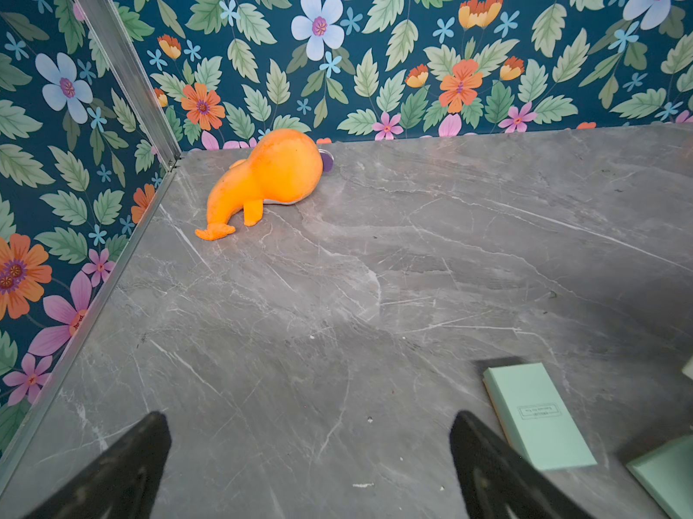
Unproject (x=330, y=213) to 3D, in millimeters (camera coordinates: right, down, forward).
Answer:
(-30, -68, 469)

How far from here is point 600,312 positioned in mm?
367

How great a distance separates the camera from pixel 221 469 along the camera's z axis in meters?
0.27

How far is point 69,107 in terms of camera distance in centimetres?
40.1

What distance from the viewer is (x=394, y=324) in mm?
357

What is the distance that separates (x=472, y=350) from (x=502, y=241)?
168 millimetres

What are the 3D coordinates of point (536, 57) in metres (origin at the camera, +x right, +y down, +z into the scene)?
(0.303, -0.306, 0.512)

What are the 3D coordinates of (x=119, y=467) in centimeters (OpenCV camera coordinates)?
(-5.5, 4.7, 6.4)

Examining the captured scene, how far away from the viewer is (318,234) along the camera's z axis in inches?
17.45

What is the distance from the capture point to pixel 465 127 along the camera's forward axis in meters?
0.59

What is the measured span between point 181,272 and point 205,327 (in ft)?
0.33

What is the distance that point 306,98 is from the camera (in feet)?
1.80

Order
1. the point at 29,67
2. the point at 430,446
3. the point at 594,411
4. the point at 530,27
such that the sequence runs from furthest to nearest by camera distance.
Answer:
the point at 530,27 > the point at 29,67 > the point at 594,411 > the point at 430,446

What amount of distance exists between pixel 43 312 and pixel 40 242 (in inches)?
3.52

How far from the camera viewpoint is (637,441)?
292mm

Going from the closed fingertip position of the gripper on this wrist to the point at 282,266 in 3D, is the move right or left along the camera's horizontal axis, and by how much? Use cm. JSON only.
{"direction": "left", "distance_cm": 8.3}

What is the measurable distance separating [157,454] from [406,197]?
459 mm

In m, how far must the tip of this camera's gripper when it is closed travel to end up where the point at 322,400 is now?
0.23

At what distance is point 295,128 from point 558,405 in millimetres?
561

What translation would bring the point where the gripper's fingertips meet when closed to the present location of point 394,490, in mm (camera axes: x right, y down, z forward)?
(51, 141, 170)

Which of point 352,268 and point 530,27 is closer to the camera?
point 352,268

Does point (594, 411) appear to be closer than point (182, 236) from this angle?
Yes

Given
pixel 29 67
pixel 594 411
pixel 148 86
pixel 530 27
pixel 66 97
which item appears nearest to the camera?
pixel 594 411

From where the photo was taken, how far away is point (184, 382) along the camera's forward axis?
313 millimetres

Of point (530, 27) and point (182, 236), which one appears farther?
point (530, 27)

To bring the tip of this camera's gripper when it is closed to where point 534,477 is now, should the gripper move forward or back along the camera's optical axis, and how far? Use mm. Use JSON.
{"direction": "back", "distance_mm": 18}

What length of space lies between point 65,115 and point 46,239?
0.18 meters
